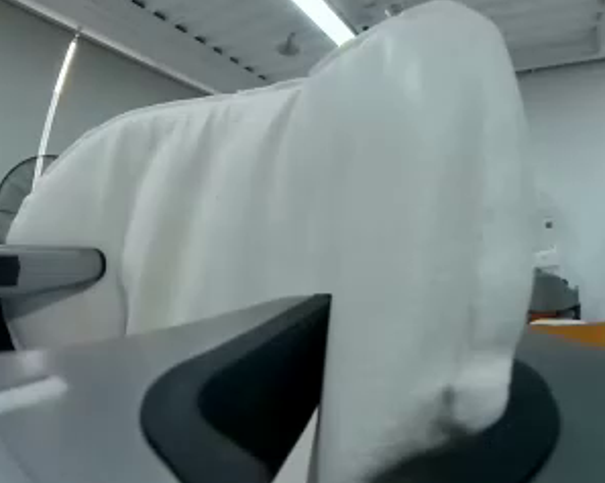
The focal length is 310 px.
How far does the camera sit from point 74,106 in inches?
89.41

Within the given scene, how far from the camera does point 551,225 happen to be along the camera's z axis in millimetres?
2255

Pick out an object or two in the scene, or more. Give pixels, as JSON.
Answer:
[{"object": "cushion", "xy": [383, 227]}]

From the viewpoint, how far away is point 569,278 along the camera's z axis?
2.307 meters

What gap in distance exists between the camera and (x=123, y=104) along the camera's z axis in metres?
2.591

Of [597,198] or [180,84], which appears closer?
[597,198]

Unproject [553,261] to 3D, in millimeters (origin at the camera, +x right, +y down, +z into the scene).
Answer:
(2158, 310, 2250)

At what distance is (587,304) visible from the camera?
7.268 ft

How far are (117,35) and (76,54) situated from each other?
40.5 centimetres

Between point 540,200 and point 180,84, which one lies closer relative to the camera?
point 540,200

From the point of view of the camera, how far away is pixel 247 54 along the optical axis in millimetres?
2951

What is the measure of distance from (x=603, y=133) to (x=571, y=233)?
3.416 ft

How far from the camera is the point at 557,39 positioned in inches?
75.63

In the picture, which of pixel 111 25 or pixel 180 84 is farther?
pixel 180 84

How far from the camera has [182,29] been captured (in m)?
2.535

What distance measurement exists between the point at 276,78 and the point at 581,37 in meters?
3.543

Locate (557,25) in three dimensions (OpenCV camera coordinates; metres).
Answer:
(2.299, -1.831, 1.731)

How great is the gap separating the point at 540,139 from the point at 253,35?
308.3 centimetres
